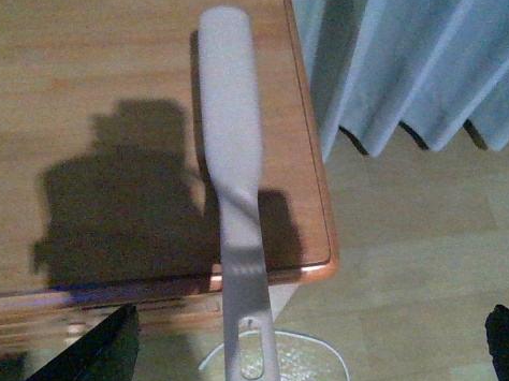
Operator: How far past the fingertips, in the pointing direction, is the brush handle at [230, 110]? Tell me briefly.
Robot: 21.5cm forward.
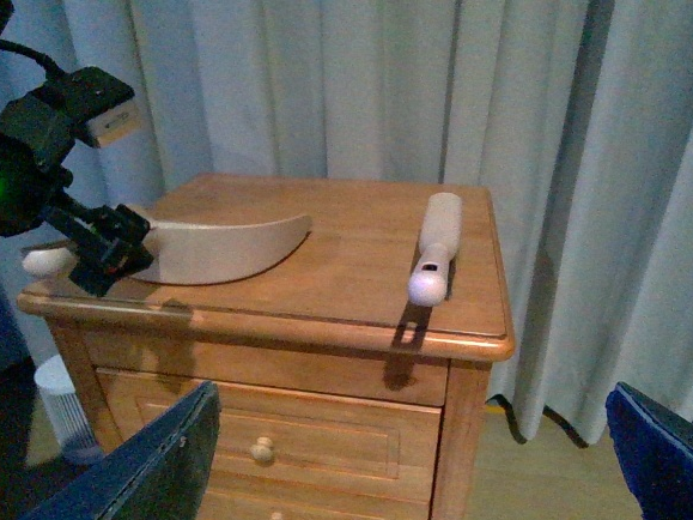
Operator: How far past the fingertips, in the pointing direction, is the nightstand at [353, 386]? Tell me briefly.
Robot: 27.9cm forward.
